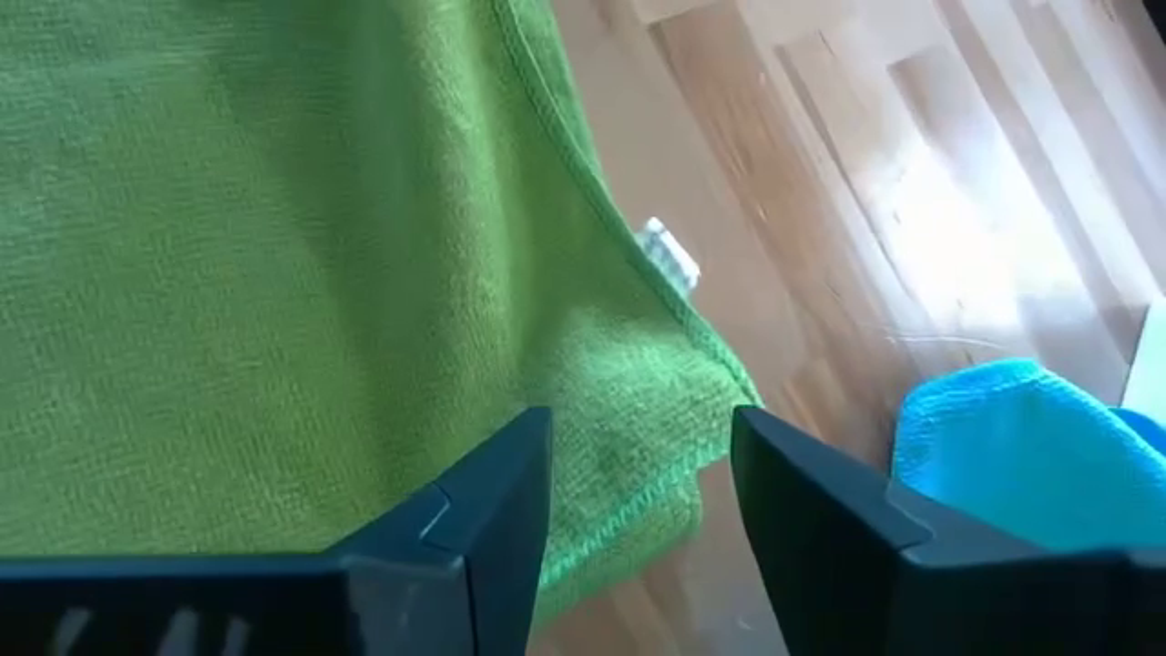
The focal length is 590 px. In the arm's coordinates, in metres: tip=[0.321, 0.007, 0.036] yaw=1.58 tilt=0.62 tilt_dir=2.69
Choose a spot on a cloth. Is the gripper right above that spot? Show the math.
Cloth: pixel (330, 272)
Spot straight below the gripper: (587, 434)
Gap right in the image ≈ -0.062 m
Gap up in the image ≈ 0.039 m
Image right, in the arm's axes = (cos(yaw), sin(yaw)) = (cos(1.58), sin(1.58)) = (-0.009, 1.000)
Image up, in the arm's axes = (-sin(yaw), cos(yaw)) = (-1.000, -0.009)
Move = gap right * image right + gap up * image up = -0.062 * (-0.009, 1.000) + 0.039 * (-1.000, -0.009) = (-0.038, -0.062) m
New position = tip + move = (0.321, 0.007) + (-0.038, -0.062) = (0.283, -0.055) m
Length of the move = sqrt((-0.038)^2 + (-0.062)^2) = 0.073 m
Lined up (within 0.02 m)? 0.073 >= 0.02, so no
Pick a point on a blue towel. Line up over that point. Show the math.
Blue towel: pixel (1017, 449)
Spot straight below the gripper: (587, 434)
Gap right in the image ≈ 0.136 m
Gap up in the image ≈ -0.004 m
Image right, in the arm's axes = (cos(yaw), sin(yaw)) = (cos(1.58), sin(1.58)) = (-0.009, 1.000)
Image up, in the arm's axes = (-sin(yaw), cos(yaw)) = (-1.000, -0.009)
Move = gap right * image right + gap up * image up = 0.136 * (-0.009, 1.000) + (-0.004) * (-1.000, -0.009) = (0.003, 0.136) m
New position = tip + move = (0.321, 0.007) + (0.003, 0.136) = (0.324, 0.143) m
Length of the move = sqrt(0.003^2 + 0.136^2) = 0.136 m
Lined up already (within 0.02 m)? 0.136 >= 0.02, so no
